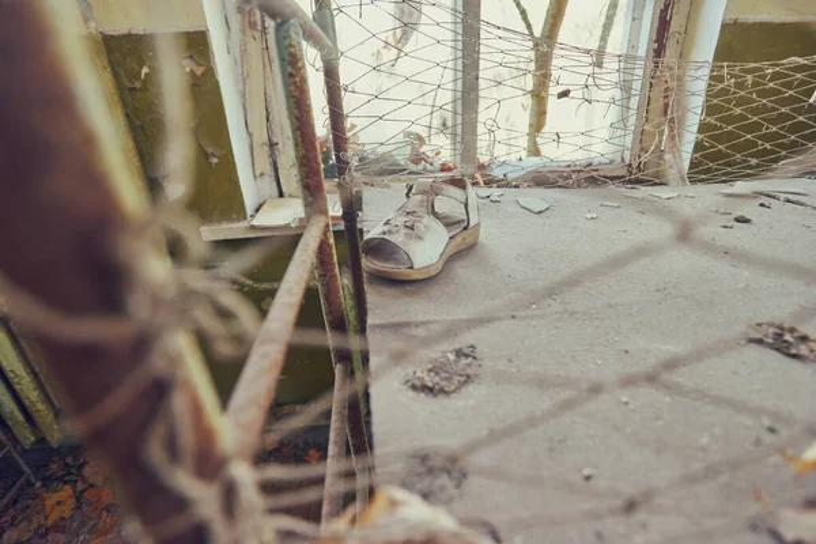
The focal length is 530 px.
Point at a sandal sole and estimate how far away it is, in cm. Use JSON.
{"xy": [431, 268], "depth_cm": 78.4}
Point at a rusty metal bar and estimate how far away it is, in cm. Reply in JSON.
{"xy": [327, 245], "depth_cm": 71.8}
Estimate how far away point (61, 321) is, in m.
0.278
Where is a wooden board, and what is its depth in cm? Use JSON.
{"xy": [290, 212], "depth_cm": 111.7}
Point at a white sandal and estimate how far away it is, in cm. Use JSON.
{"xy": [423, 231], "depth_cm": 80.1}
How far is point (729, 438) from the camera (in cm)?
51.3
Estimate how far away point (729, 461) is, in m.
0.491
